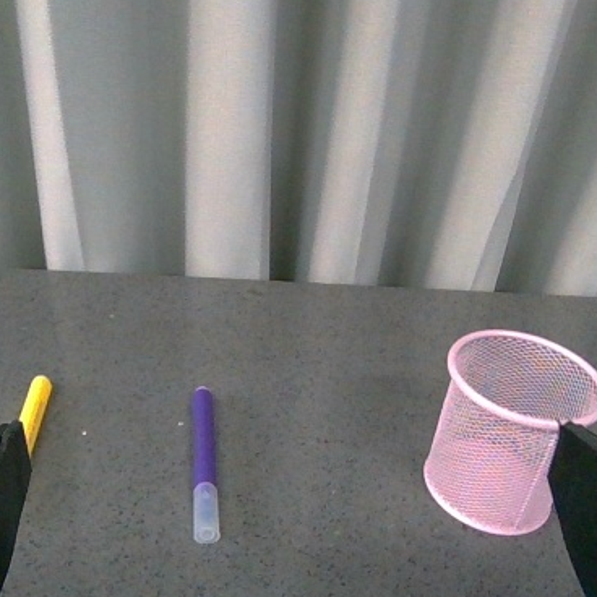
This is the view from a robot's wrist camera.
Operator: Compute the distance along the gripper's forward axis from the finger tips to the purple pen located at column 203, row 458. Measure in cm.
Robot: 25.0 cm.
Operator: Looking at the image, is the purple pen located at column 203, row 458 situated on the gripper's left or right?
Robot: Pretty sure it's left.
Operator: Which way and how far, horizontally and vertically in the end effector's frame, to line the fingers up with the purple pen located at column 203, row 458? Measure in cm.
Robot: It's 2.2 cm to the left and 23.1 cm down in the gripper's frame.
